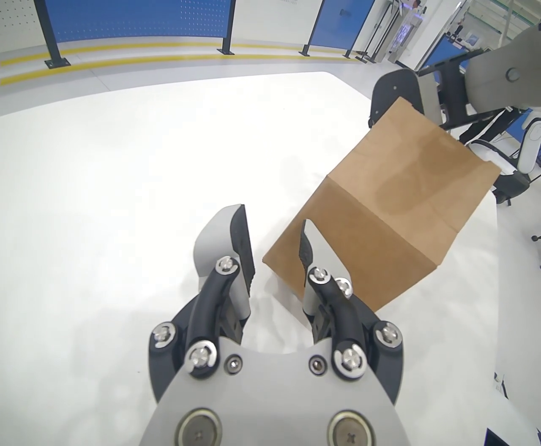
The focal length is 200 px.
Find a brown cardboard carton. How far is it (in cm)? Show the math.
Pixel: (391, 209)
Opposite edges: (327, 176), (439, 264)
Span in pixels = √((439 - 327)² + (264 - 176)²) = 142 px
Actual span ≈ 7.8 cm
Distance from the camera = focal length · actual span / span in pixels = 200 · 7.8 / 142 = 11.0 cm
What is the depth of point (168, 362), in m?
0.062
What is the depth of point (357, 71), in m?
3.317
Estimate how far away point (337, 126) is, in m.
0.414
